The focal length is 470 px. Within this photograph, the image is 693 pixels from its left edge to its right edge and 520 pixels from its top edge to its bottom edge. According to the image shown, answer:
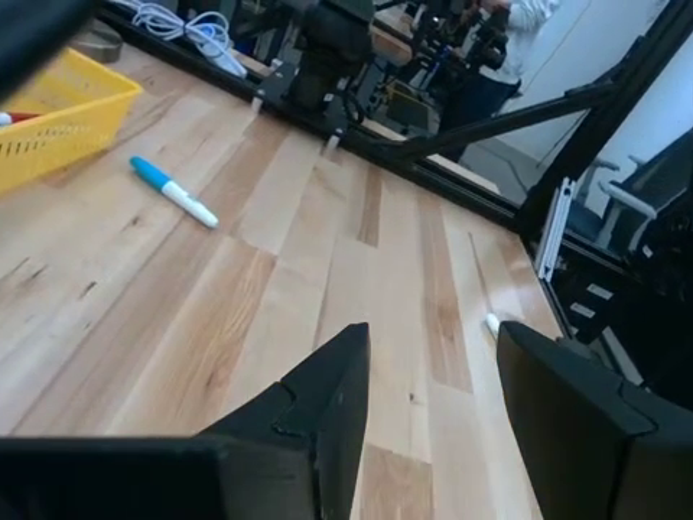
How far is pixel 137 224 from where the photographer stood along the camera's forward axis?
34.9 centimetres

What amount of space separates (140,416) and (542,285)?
0.49m

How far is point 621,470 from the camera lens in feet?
0.18

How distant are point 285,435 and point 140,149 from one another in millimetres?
424

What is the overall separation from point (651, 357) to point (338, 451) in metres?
2.67

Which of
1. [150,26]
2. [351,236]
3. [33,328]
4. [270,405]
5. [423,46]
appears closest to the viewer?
[270,405]

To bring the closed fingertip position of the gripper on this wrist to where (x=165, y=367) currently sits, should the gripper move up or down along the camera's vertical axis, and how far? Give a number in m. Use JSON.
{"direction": "down", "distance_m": 0.039}

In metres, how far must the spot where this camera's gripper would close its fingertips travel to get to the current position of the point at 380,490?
0.19

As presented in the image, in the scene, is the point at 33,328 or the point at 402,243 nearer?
the point at 33,328

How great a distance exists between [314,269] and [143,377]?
0.17m

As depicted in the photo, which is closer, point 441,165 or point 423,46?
point 441,165

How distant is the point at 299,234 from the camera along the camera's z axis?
42.9cm

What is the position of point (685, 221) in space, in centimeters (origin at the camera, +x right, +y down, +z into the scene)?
(52.5, -6.0, 67.0)

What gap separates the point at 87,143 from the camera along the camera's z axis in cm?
37.1

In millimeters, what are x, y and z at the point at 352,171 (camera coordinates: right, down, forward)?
(10, -113, 597)

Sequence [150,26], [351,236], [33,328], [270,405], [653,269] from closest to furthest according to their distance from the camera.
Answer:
[270,405]
[33,328]
[351,236]
[150,26]
[653,269]

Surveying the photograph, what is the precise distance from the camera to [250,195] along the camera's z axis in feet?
1.47

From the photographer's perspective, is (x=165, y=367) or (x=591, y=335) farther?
(x=591, y=335)

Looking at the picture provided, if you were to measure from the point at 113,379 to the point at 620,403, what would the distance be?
0.812 feet

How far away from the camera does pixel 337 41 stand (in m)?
0.56

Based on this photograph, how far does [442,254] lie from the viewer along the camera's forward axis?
20.54 inches

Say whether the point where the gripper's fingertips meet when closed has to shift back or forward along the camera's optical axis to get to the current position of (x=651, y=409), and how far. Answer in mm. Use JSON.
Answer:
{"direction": "back", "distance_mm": 47}

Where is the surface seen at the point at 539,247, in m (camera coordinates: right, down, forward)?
(0.266, -0.017, 0.622)

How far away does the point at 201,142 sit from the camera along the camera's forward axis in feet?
1.60

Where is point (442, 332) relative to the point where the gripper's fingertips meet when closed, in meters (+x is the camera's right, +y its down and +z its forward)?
(0.063, 0.044, 0.296)

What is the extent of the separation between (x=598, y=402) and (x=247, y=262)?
1.065ft

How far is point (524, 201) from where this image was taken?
675 mm
